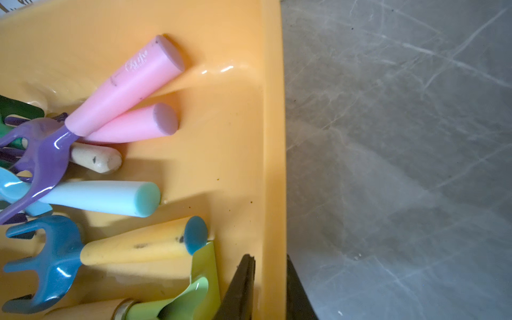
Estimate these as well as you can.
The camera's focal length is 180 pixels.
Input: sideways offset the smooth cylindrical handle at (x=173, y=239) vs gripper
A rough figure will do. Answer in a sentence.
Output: The horizontal offset in the image from the tool tip to the smooth cylindrical handle at (x=173, y=239) is 2 inches to the left.
